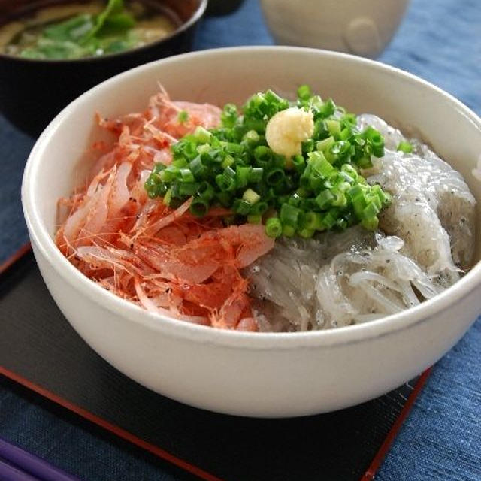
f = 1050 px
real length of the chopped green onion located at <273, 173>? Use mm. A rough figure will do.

Best guess, 73 millimeters.

